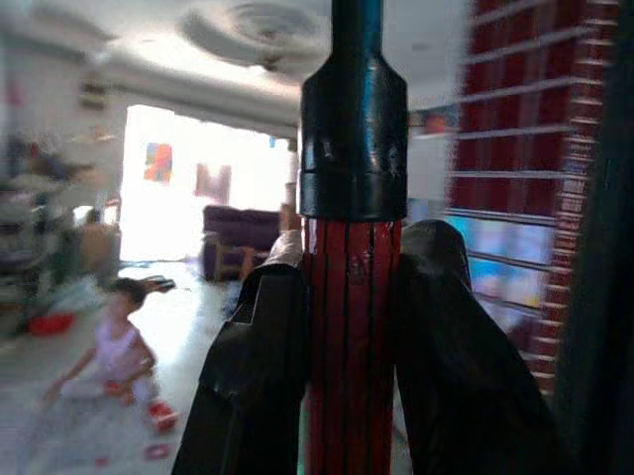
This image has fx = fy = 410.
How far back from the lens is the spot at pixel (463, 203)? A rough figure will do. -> around 519 mm
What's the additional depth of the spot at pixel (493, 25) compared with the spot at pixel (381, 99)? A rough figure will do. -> around 410 mm
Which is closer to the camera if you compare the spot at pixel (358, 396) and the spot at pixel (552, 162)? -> the spot at pixel (358, 396)
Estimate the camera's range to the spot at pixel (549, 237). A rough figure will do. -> around 433 mm
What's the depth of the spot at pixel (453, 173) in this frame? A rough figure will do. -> around 532 mm
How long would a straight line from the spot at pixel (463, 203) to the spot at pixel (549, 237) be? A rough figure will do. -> around 116 mm
